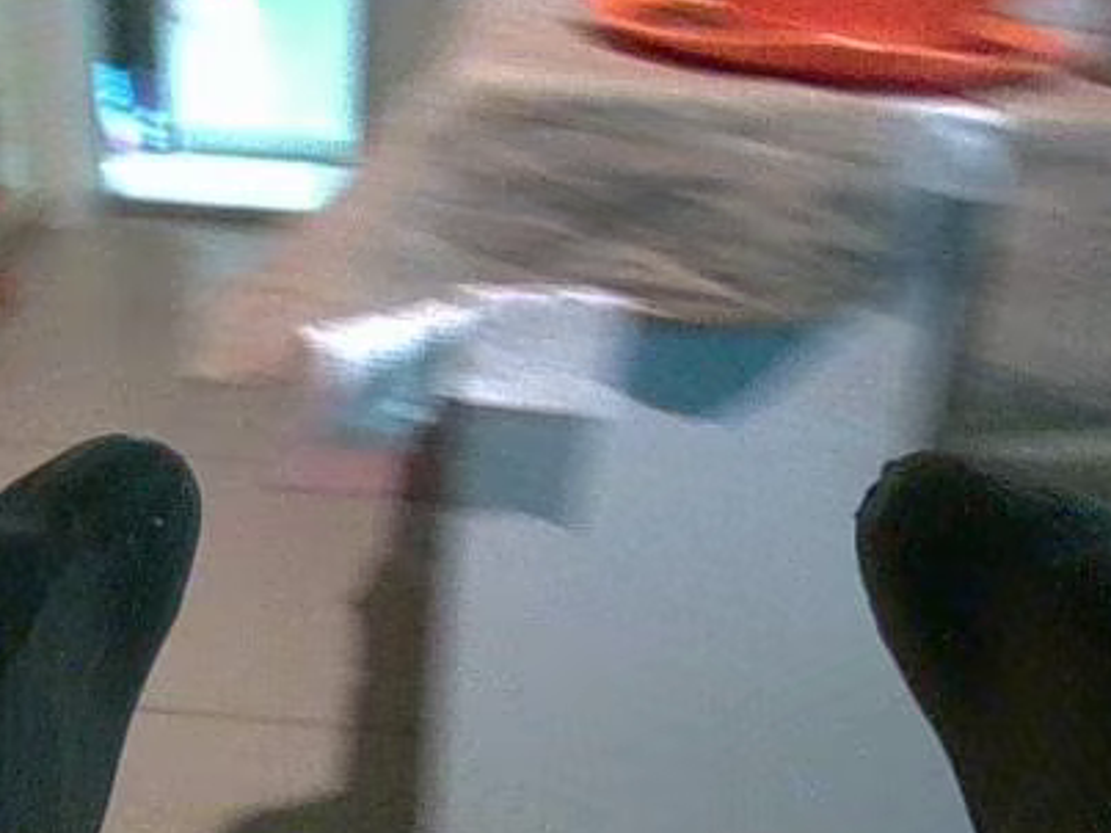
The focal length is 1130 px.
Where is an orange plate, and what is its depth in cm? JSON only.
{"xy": [685, 26], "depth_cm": 50.5}
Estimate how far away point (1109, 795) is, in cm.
7.1
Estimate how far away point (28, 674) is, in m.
0.069
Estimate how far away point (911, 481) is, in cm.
9.8
